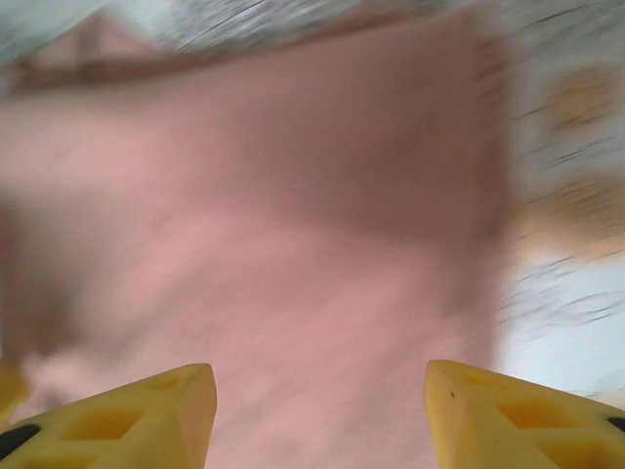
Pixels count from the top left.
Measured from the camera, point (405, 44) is 5.5 in away.
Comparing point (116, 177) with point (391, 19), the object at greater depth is point (116, 177).
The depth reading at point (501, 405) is 2.7 in.
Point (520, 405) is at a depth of 2.8 in.
